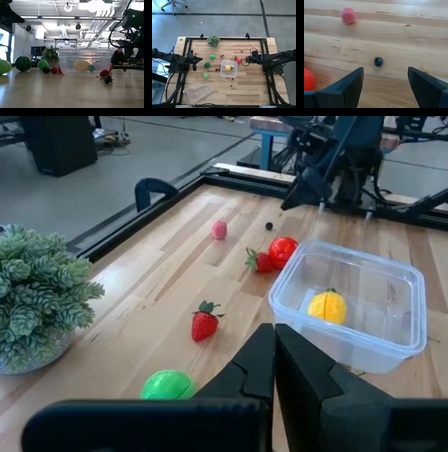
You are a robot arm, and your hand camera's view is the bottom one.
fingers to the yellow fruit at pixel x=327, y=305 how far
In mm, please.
It's 275mm.
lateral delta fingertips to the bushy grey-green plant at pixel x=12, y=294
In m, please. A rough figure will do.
Something like 0.21m left.
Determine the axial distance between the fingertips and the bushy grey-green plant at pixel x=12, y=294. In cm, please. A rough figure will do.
14cm more.
